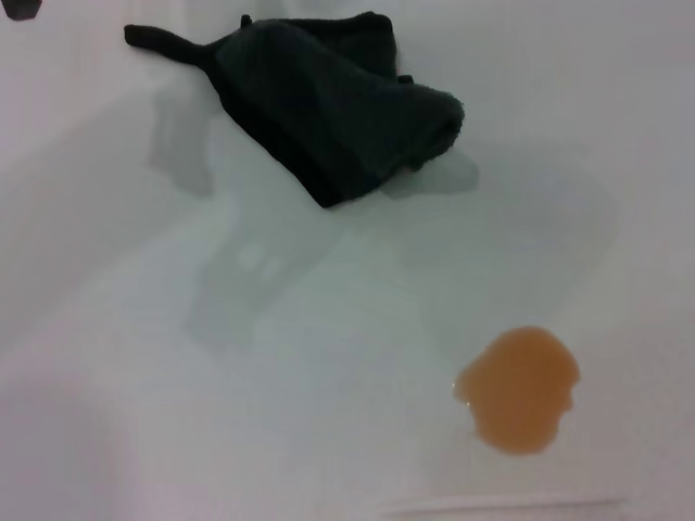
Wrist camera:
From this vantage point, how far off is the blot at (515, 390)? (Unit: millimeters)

243 millimeters

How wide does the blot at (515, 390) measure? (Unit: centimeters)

5 centimeters

